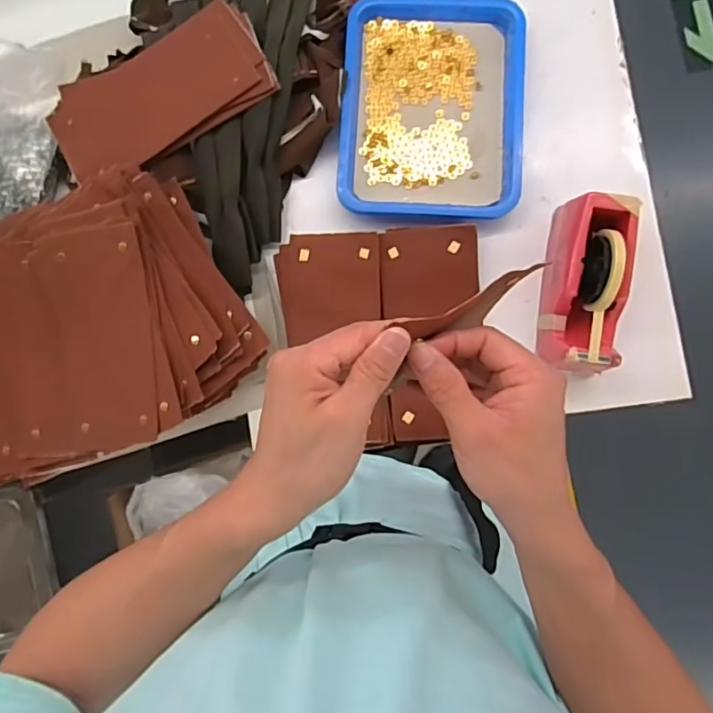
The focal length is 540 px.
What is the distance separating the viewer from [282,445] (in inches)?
11.60

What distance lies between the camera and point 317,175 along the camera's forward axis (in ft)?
2.23

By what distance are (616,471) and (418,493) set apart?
2019 millimetres

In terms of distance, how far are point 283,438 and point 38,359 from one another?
1.563 ft

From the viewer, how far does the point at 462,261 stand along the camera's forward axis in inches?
25.64

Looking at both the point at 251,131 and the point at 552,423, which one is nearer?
the point at 552,423

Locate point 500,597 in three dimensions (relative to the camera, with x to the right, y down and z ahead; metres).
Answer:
(0.100, 0.167, 0.402)

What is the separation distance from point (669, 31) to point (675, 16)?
37mm

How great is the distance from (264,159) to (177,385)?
0.29 m

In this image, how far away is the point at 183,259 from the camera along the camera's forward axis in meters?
0.65

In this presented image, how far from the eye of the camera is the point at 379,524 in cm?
47.8

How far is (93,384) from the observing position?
2.039ft

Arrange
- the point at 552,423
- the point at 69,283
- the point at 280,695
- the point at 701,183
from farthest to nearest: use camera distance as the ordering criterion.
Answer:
1. the point at 701,183
2. the point at 69,283
3. the point at 552,423
4. the point at 280,695

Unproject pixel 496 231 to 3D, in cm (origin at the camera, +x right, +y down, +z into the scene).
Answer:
(17.5, -16.0, 67.3)

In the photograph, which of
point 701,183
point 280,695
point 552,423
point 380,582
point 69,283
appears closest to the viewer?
point 280,695

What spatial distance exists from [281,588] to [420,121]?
1.817ft

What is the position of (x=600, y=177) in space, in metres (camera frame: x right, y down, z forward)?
(0.294, -0.219, 0.645)

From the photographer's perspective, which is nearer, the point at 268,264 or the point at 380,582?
the point at 380,582

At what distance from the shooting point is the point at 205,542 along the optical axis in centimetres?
31.8

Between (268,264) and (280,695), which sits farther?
(268,264)

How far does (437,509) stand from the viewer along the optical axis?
0.52 m

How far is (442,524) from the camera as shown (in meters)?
0.50

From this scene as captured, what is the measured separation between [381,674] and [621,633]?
5.93 inches
